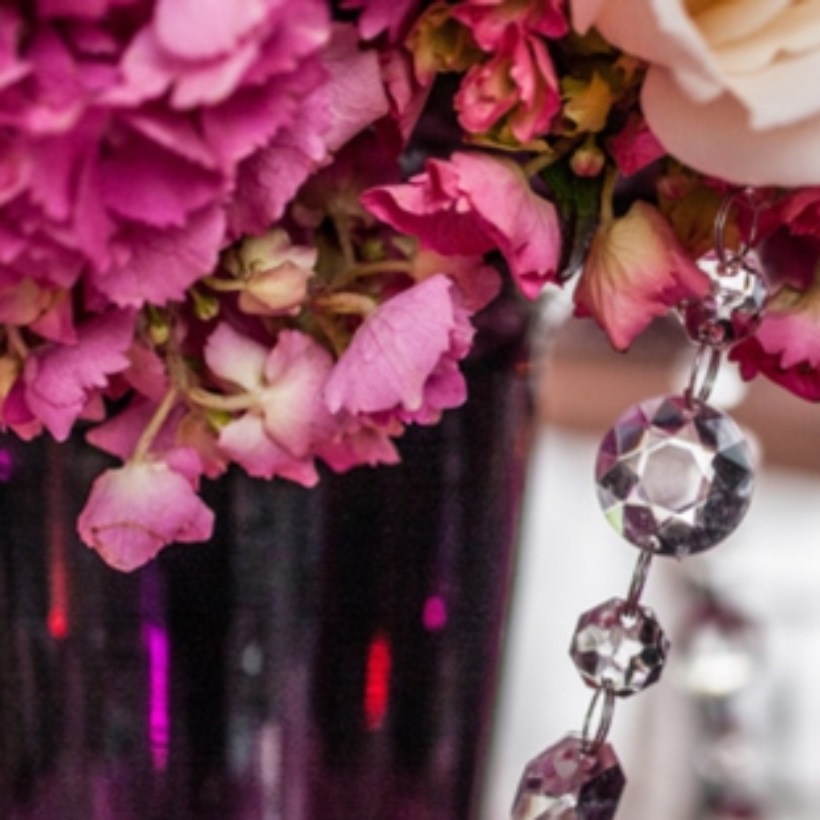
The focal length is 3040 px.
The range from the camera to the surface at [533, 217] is 437 millimetres.
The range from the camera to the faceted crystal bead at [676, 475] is 447 millimetres.
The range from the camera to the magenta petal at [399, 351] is 431 millimetres.
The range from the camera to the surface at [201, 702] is 492 millimetres.
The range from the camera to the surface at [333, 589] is 496 millimetres.
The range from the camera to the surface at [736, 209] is 451 millimetres.
